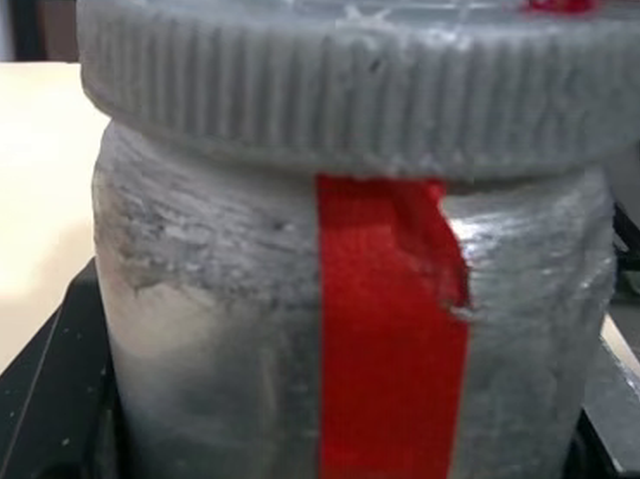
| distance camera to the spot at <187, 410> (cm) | 6 |
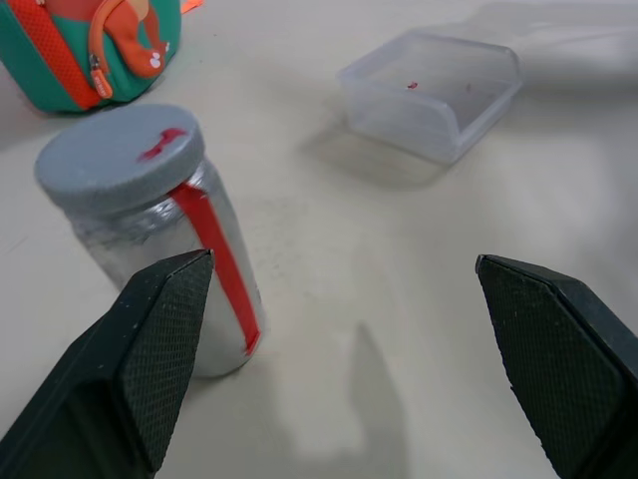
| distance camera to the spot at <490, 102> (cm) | 32 |
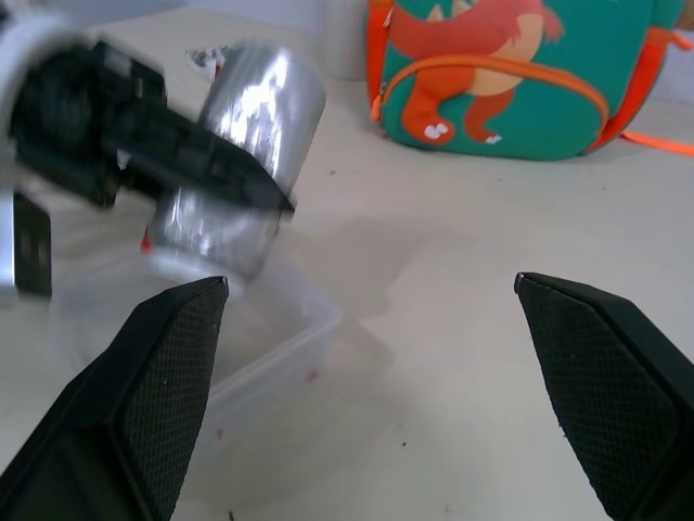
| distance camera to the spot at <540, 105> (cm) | 37 |
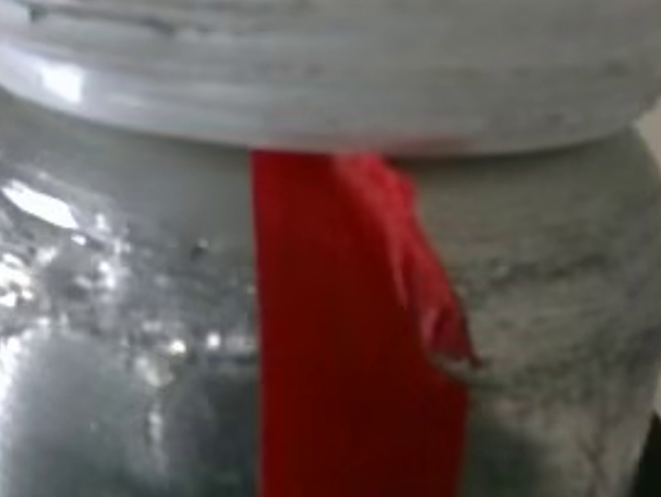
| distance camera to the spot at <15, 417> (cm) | 6 |
